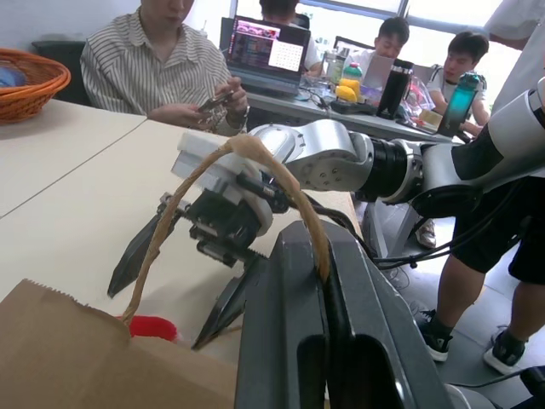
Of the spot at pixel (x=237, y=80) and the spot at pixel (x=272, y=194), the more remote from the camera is the spot at pixel (x=237, y=80).
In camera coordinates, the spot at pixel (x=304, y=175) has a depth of 33 centimeters.
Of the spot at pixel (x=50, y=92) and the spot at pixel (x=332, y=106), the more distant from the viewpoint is the spot at pixel (x=332, y=106).
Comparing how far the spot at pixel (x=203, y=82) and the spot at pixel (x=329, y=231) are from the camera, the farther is the spot at pixel (x=203, y=82).
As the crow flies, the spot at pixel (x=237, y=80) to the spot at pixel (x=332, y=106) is 39 centimeters.
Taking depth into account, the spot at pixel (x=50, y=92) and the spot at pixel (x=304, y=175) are 54 centimeters apart.
